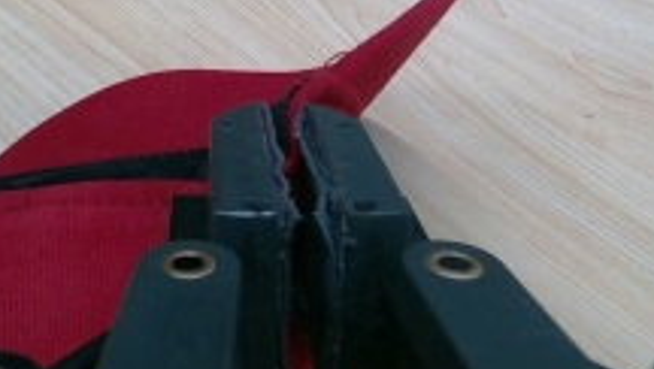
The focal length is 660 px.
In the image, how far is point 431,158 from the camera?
0.29 meters

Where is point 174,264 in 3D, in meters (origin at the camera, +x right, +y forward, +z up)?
(-0.017, 0.071, -0.009)

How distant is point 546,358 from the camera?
0.204 feet

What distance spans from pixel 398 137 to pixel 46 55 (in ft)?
0.56

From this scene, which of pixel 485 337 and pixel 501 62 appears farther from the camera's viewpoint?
pixel 501 62

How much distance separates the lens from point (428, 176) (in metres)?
0.28

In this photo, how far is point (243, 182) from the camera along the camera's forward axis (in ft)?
0.29

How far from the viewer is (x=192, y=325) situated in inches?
2.44

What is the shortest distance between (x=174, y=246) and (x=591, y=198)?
0.792 feet

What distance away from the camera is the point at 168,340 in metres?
0.06

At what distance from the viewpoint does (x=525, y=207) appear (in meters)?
0.28

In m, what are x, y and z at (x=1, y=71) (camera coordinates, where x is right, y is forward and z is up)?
(-0.157, 0.295, 0.054)

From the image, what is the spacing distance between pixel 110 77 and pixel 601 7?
25.2 centimetres

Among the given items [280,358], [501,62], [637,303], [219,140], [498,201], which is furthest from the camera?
[501,62]

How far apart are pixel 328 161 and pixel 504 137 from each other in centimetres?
21.7

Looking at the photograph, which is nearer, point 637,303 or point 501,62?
point 637,303

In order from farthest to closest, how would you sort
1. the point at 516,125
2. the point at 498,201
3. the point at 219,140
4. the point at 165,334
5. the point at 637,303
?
the point at 516,125 → the point at 498,201 → the point at 637,303 → the point at 219,140 → the point at 165,334

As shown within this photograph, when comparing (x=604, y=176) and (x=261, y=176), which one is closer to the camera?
(x=261, y=176)

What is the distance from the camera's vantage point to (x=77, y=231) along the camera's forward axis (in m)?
0.11

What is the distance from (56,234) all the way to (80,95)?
19.9 centimetres

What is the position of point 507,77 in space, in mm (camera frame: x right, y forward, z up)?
(82, 320, 51)

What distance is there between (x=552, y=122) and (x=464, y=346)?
26.0 centimetres

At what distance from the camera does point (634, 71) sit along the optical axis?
0.33m
